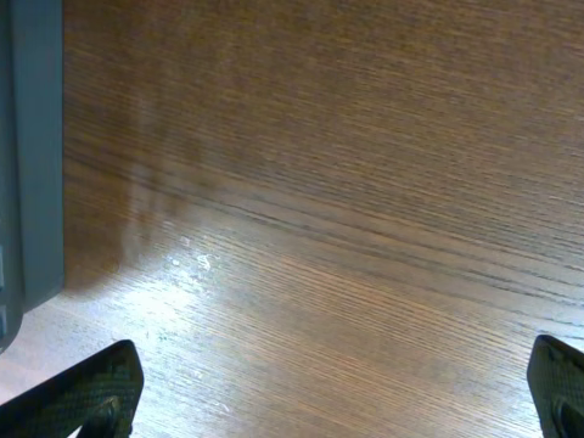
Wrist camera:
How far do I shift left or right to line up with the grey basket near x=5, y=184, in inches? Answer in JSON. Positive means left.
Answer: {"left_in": 5.8}
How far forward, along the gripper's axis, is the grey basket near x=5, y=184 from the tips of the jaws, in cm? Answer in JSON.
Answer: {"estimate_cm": 9.3}
